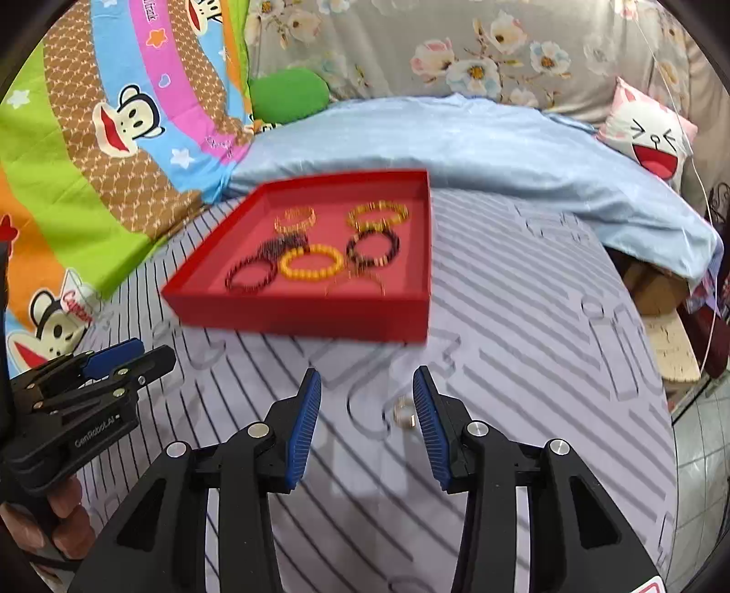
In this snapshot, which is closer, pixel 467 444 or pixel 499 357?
pixel 467 444

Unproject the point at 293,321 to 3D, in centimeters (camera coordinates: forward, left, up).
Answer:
(20.6, 5.5, -1.1)

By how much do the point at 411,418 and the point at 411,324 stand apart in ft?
0.203

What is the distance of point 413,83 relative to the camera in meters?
0.879

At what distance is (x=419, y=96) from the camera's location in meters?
0.921

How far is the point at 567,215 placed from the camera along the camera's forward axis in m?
0.325

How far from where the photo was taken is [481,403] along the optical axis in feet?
0.544

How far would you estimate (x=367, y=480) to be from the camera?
144mm

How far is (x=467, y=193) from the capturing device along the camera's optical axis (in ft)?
1.223

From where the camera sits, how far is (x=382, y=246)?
0.973 feet

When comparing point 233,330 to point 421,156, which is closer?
point 233,330

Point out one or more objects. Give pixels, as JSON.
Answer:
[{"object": "small gold ring", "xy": [404, 411]}]

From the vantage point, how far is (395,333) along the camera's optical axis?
19.6 centimetres

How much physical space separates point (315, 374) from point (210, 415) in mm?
130

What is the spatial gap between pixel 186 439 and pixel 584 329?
0.333 m

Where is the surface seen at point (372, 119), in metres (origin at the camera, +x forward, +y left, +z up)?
(0.706, -0.019, 0.557)

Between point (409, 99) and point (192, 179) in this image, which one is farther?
point (409, 99)

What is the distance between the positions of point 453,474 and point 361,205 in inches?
14.08
